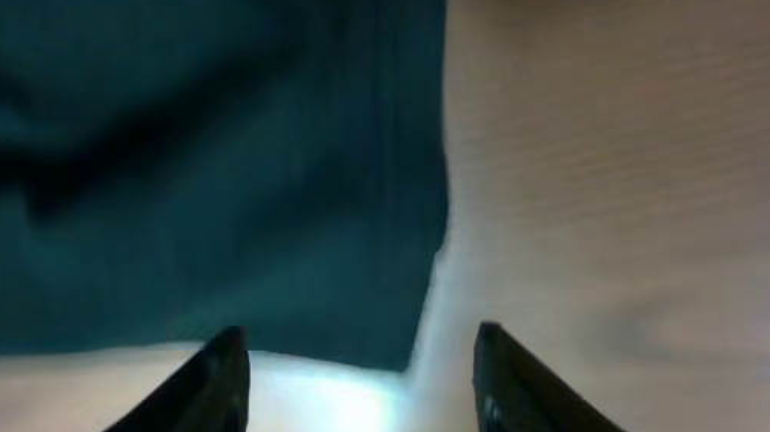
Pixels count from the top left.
Prompt: How far is the black hem seen at (332, 308) from where the fingertips are?
A: 17.4 centimeters B: 9.5 centimeters C: 31.9 centimeters D: 5.2 centimeters
Response: B

